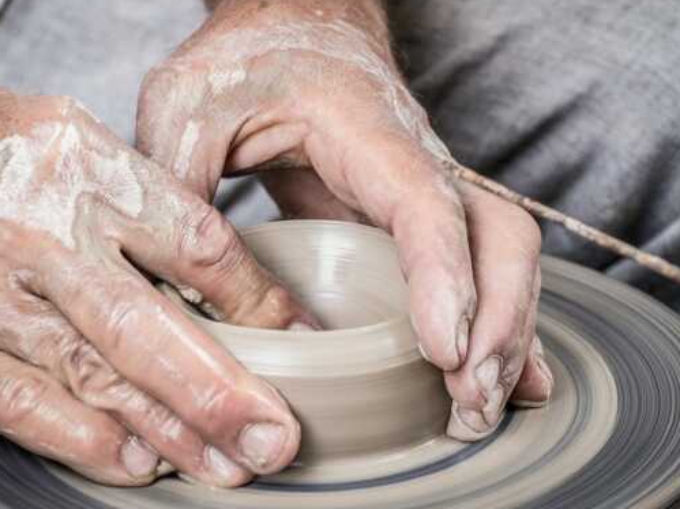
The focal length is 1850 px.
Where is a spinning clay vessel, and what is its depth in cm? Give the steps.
Location: (345, 358)
Edge pixels: (288, 222), (389, 459)
Apparent size = sqrt((389 - 288)^2 + (459 - 222)^2) = 258 px
True size: about 10.0 cm
Distance = focal length * true size / apparent size = 1850 * 10.0 / 258 = 71.7 cm
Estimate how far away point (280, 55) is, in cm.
82.3
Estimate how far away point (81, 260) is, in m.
0.712
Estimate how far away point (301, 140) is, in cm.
81.5
